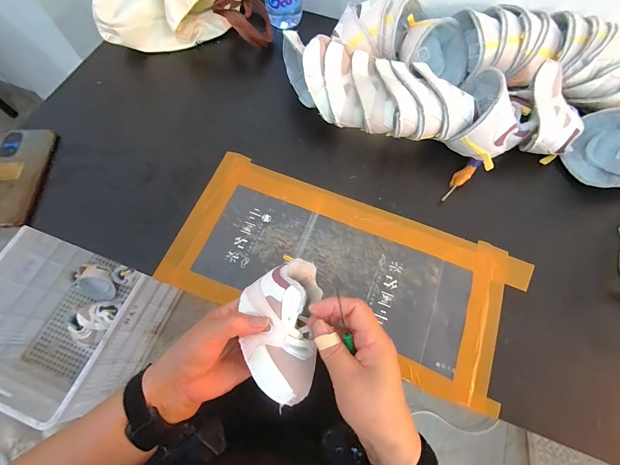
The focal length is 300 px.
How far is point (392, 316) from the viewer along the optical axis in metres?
0.37

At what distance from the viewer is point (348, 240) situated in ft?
1.36

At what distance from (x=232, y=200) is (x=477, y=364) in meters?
0.39

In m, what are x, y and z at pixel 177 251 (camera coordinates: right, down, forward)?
(-0.183, 0.026, 0.409)

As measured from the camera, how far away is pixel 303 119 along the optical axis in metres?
0.53

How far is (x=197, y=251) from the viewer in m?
0.41

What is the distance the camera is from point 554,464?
36.16 inches

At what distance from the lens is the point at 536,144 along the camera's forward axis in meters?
0.43

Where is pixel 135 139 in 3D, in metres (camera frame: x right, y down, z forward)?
(-0.290, -0.153, 0.489)

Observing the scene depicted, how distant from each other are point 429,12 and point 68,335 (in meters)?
1.43

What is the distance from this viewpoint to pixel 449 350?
0.36m

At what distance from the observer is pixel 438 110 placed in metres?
0.41

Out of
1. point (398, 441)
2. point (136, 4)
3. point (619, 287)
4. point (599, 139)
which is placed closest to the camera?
point (398, 441)

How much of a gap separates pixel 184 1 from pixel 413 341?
656 millimetres

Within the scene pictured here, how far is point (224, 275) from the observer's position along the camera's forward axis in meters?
0.39

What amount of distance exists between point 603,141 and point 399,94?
338 mm

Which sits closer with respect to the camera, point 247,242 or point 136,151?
point 247,242

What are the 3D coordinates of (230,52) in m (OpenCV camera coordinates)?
(-0.158, -0.358, 0.585)

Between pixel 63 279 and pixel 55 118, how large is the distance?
31.12 inches

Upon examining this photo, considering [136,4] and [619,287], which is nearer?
[619,287]

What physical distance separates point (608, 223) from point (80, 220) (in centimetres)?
76.4

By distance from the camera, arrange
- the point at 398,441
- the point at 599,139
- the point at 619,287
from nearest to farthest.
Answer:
the point at 398,441, the point at 619,287, the point at 599,139

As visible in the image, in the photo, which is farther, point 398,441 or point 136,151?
point 136,151
